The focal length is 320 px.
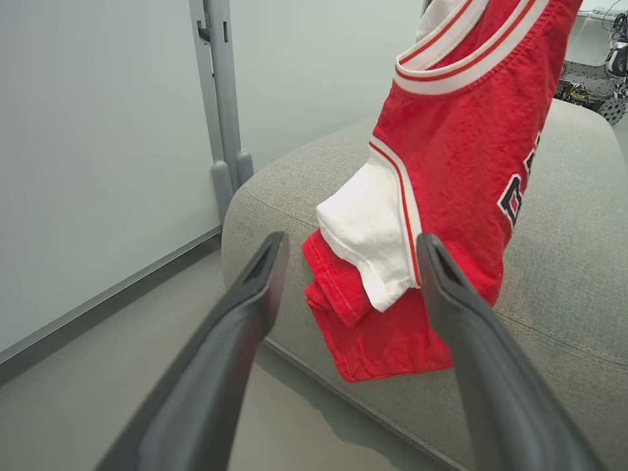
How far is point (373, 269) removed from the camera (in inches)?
12.40

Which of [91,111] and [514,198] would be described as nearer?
[514,198]

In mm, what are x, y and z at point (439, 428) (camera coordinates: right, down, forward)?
(141, 216, 346)

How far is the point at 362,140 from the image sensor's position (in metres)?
0.51

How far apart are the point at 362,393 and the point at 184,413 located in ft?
1.31

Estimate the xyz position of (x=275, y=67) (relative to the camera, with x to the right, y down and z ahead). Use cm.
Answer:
(-8.9, -39.5, 73.4)

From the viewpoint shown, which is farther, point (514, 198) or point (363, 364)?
point (363, 364)

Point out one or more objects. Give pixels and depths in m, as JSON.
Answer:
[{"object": "jersey", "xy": [447, 163], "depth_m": 0.250}, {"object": "sofa", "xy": [579, 275], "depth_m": 0.286}]

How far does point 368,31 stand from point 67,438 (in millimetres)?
1204

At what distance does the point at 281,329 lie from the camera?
45.4cm

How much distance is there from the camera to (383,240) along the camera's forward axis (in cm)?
30.6

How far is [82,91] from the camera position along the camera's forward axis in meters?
0.47

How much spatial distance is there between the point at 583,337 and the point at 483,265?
0.401 ft

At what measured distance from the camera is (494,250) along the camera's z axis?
23.5 cm

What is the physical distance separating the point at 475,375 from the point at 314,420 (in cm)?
52.7

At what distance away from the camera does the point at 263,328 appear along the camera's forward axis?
8.4cm

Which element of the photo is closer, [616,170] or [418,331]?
[418,331]

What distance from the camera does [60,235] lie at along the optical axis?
524 mm
